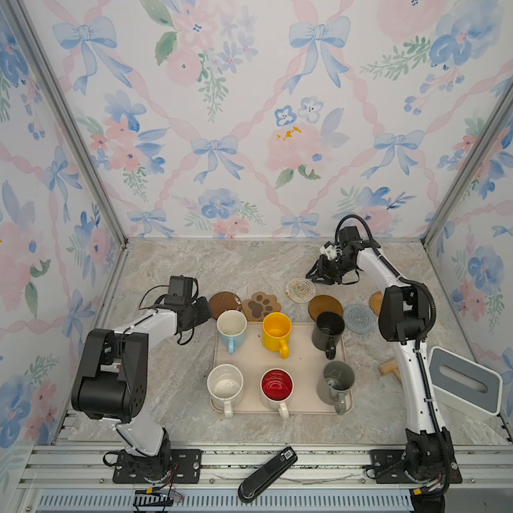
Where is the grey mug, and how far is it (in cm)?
(335, 378), 87.2 cm
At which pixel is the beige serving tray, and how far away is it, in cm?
(254, 356), 94.0 cm
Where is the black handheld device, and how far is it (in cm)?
(287, 456), 73.6 cm
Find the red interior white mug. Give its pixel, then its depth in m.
(277, 384), 0.866 m
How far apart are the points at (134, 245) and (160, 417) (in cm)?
66.0
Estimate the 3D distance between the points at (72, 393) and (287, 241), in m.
0.903
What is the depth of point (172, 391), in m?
0.871
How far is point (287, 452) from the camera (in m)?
0.745
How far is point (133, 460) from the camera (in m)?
0.651
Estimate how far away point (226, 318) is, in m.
0.900
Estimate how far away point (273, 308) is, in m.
1.032
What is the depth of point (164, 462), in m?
0.672
